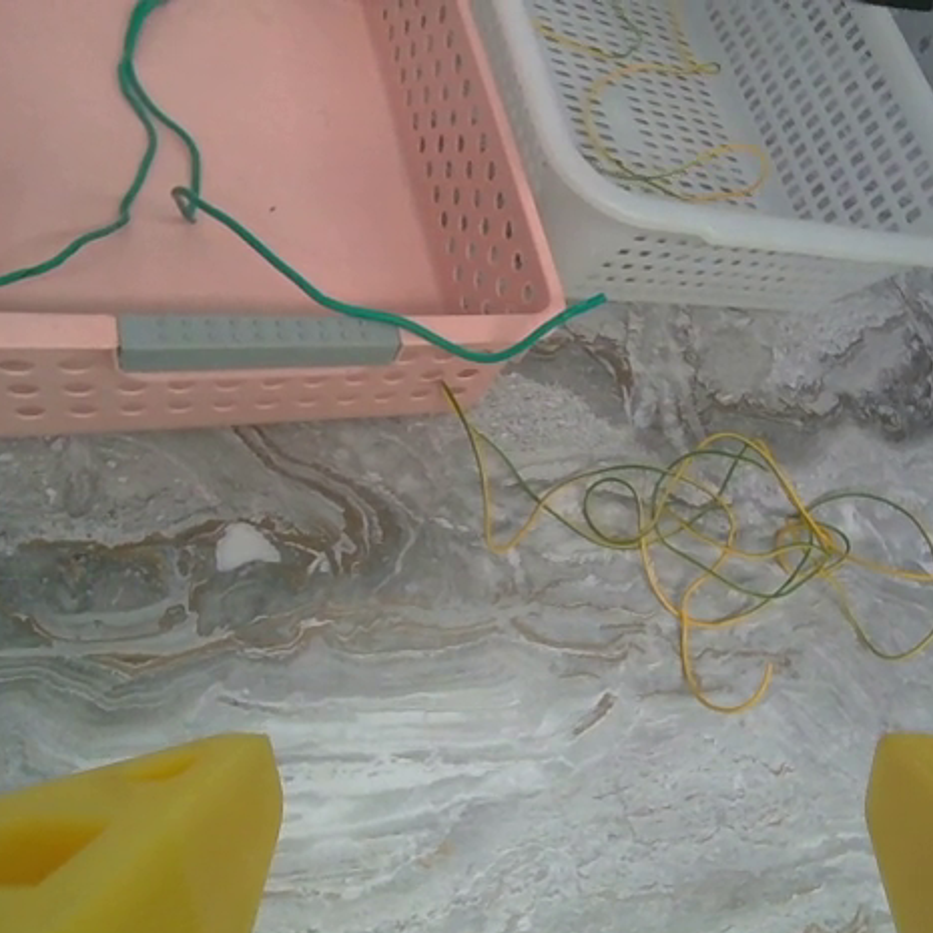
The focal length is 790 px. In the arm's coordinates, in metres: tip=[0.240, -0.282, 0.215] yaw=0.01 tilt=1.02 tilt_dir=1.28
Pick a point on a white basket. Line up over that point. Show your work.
White basket: at (869, 195)
Going straight down, the gripper lands at: (306, 866)
Gap right in the picture ≈ 0.250 m
Gap up in the picture ≈ 0.350 m
Picture right, in the arm's axes = (cos(yaw), sin(yaw)) = (cos(0.01), sin(0.01)) = (1.000, 0.010)
Picture up, in the arm's axes = (-sin(yaw), cos(yaw)) = (-0.010, 1.000)
Move = gap right · picture right + gap up · picture up = 0.250 · (1.000, 0.010) + 0.350 · (-0.010, 1.000) = (0.246, 0.352) m
New position = tip + move = (0.240, -0.282) + (0.246, 0.352) = (0.486, 0.070) m
Length of the move = √(0.246² + 0.352²) = 0.429 m
Lined up already (within 0.02 m)? 0.429 ≥ 0.02, so no
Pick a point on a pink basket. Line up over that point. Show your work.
Pink basket: at (344, 119)
Going straight down, the gripper lands at: (306, 866)
Gap right in the picture ≈ -0.036 m (as if seen from straight overhead; perspective puts the point's pixel right of the landing spot)
Gap up in the picture ≈ 0.328 m
Picture right, in the arm's axes = (cos(yaw), sin(yaw)) = (cos(0.01), sin(0.01)) = (1.000, 0.010)
Picture up, in the arm's axes = (-sin(yaw), cos(yaw)) = (-0.010, 1.000)
Move = gap right · picture right + gap up · picture up = -0.036 · (1.000, 0.010) + 0.328 · (-0.010, 1.000) = (-0.039, 0.328) m
New position = tip + move = (0.240, -0.282) + (-0.039, 0.328) = (0.201, 0.046) m
Length of the move = √((-0.039)² + 0.328²) = 0.330 m
Lined up already (within 0.02 m)? 0.330 ≥ 0.02, so no
